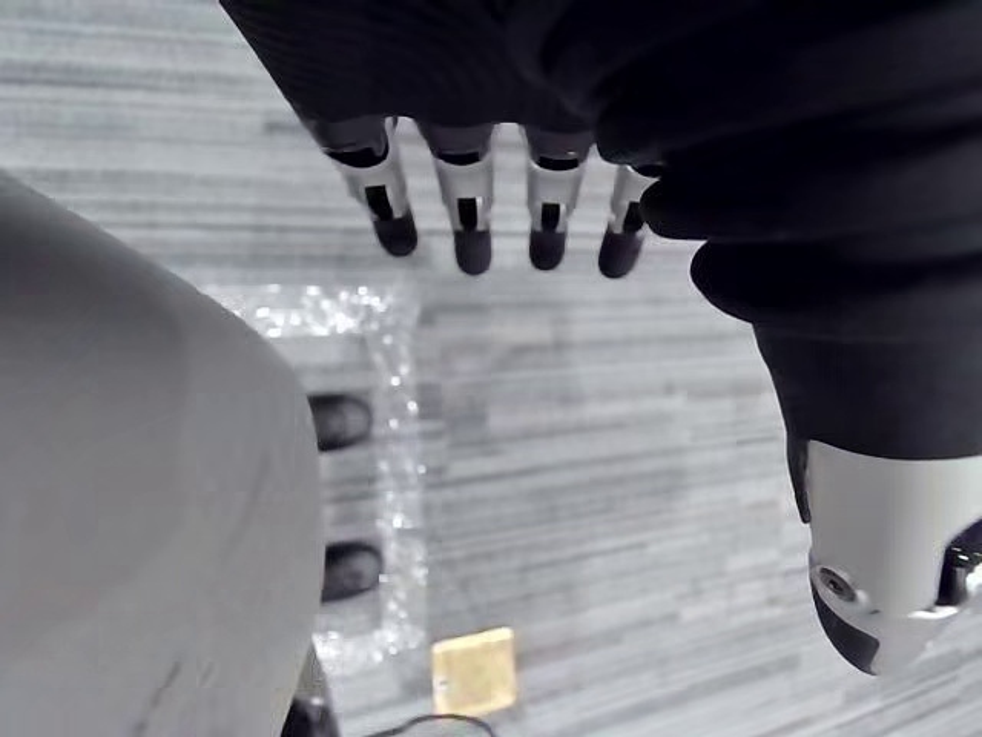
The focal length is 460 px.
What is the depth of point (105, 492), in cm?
8.2
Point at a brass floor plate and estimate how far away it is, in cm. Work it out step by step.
Pixel: (476, 684)
Edge pixels: (433, 676), (515, 670)
Apparent span = √((515 - 433)² + (676 - 670)²) = 82 px
True span ≈ 11.5 cm
Depth = focal length × true span / apparent span = 460 × 11.5 / 82 = 64.5 cm
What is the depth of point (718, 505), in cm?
76.2
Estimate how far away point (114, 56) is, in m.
0.510
